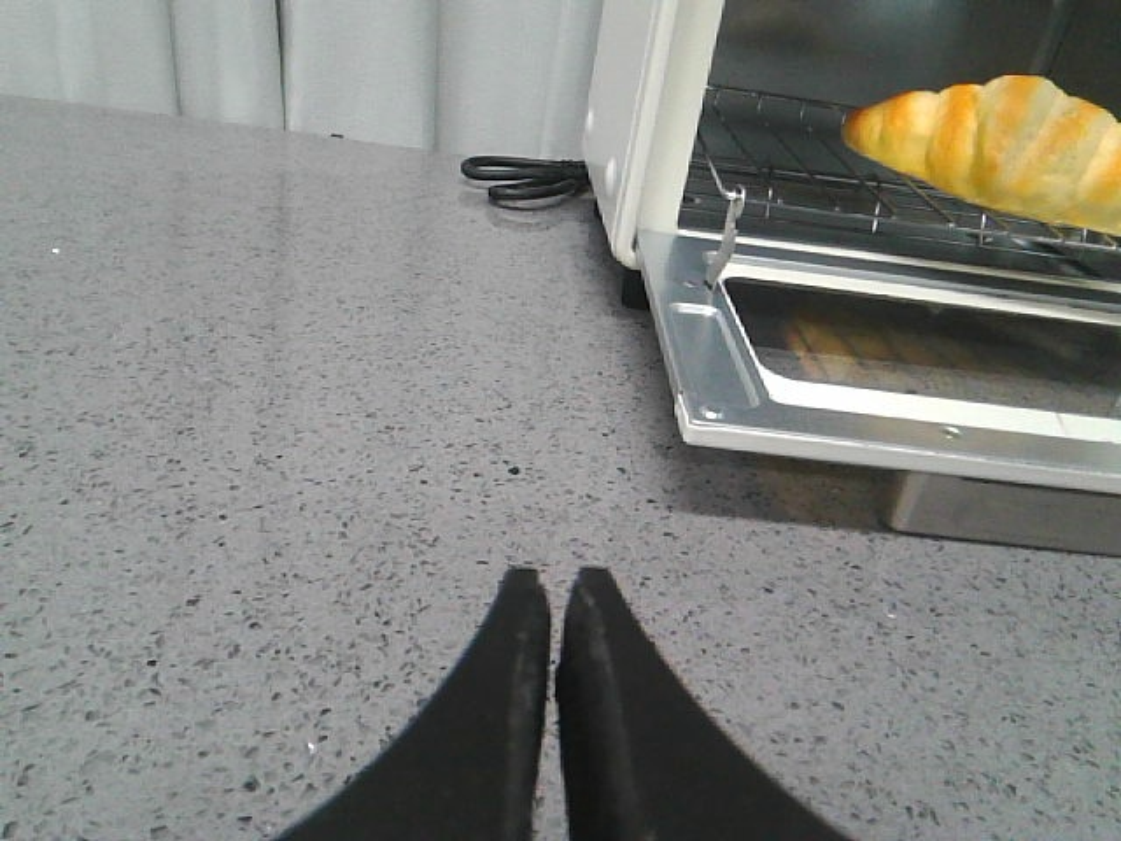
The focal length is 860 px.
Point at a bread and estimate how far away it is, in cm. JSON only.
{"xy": [999, 149], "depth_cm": 34.1}
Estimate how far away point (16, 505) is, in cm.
23.0
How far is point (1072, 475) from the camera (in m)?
0.254
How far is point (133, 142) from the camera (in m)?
0.536
